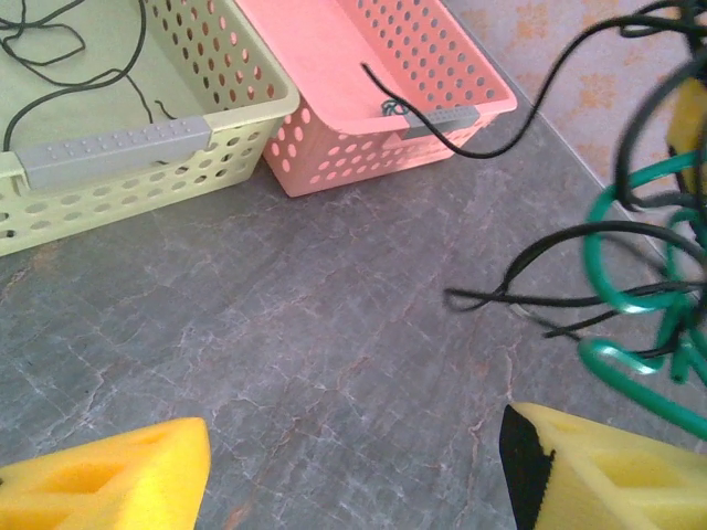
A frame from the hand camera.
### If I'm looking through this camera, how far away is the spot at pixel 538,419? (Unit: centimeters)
8.1

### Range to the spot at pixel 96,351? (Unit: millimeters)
218

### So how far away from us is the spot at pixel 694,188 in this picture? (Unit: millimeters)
128

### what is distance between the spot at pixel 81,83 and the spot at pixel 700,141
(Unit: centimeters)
32.9

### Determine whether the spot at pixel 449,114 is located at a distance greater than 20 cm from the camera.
yep

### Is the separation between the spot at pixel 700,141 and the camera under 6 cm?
nope

